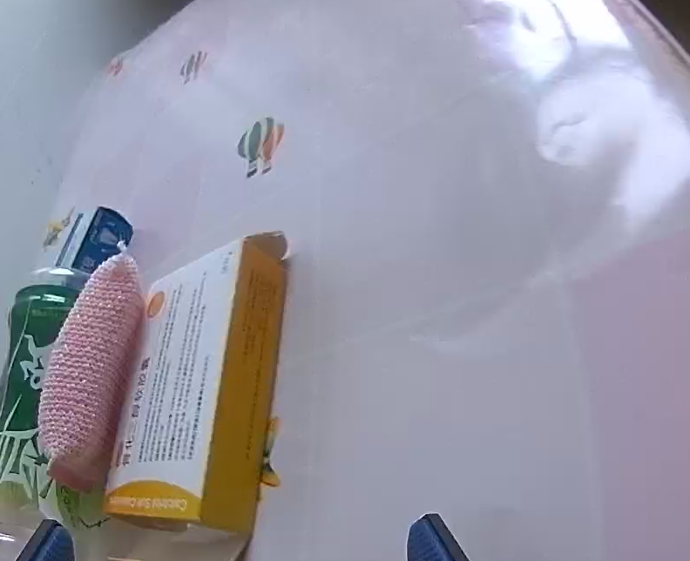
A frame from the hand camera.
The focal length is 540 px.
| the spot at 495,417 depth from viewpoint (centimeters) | 16.5 |
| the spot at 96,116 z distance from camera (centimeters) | 71.2 |
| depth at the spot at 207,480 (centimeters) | 20.0 |
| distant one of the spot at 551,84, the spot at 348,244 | spot at 348,244 |
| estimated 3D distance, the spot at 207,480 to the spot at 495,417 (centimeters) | 11.6 |
